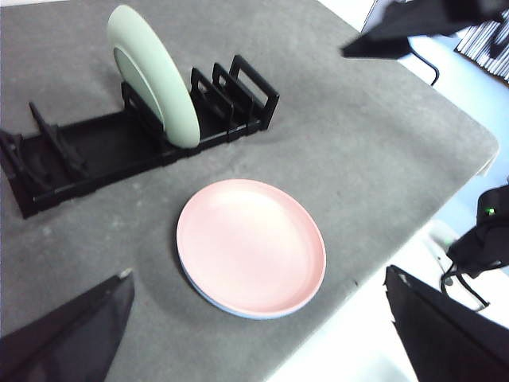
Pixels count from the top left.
[INFO] forward gap from the jaw tips along the approach axis to the pink plate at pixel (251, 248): 324 millimetres.
[INFO] side offset from the jaws to the pink plate: 13 millimetres left.
